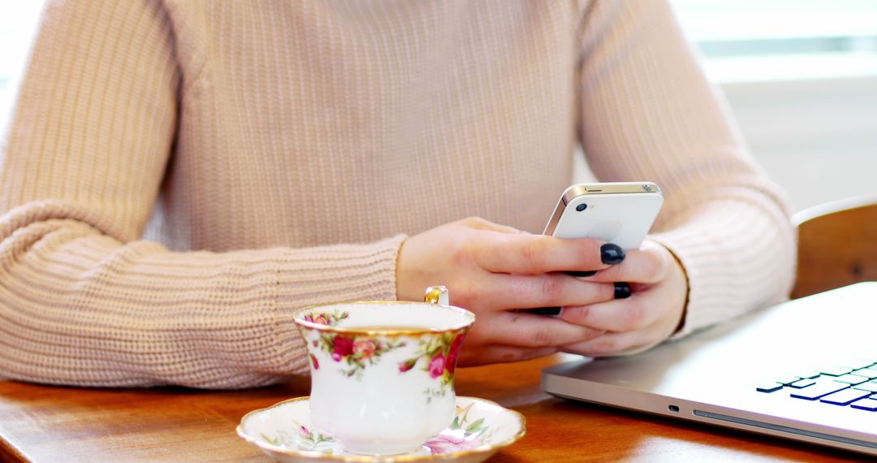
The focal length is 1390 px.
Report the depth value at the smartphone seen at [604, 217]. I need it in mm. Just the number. 747
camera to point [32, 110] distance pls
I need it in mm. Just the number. 929
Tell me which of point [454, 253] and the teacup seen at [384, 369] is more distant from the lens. point [454, 253]
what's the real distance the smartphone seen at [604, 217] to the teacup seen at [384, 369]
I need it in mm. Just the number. 179
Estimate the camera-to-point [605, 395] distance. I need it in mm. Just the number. 748
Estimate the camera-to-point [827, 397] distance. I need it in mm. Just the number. 689
